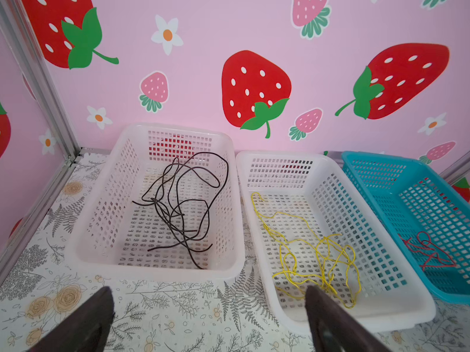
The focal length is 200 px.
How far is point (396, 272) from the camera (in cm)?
34.0
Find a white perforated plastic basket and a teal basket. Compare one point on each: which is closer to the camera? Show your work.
White perforated plastic basket: pixel (118, 229), depth ≈ 39.9 cm
Teal basket: pixel (414, 202), depth ≈ 55.1 cm
Depths: 39.9 < 55.1
Answer: white perforated plastic basket
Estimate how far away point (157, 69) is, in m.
0.447
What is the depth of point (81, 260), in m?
0.274
